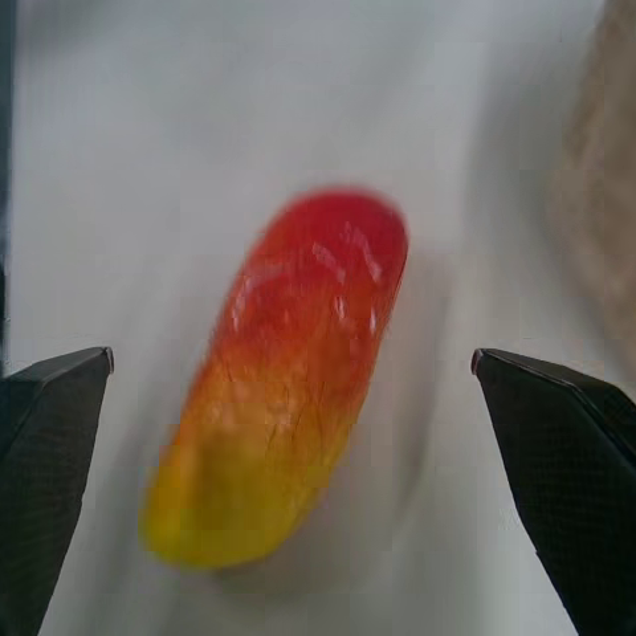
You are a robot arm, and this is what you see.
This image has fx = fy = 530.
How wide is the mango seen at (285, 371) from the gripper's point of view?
4.4 centimeters
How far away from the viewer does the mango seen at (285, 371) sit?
13.2 centimeters
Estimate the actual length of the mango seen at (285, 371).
11.5 centimeters
